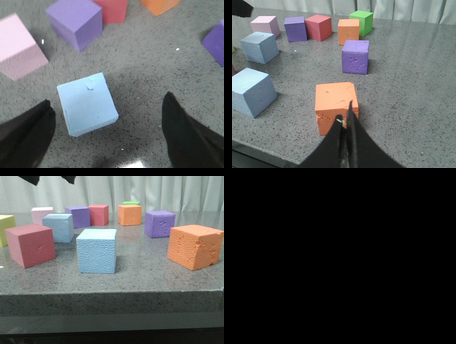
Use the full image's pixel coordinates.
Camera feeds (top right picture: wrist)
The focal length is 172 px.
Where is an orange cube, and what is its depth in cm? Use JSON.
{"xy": [334, 99], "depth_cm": 26.1}
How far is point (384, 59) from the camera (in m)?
0.46
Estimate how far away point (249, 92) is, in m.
0.29
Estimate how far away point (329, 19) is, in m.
0.56
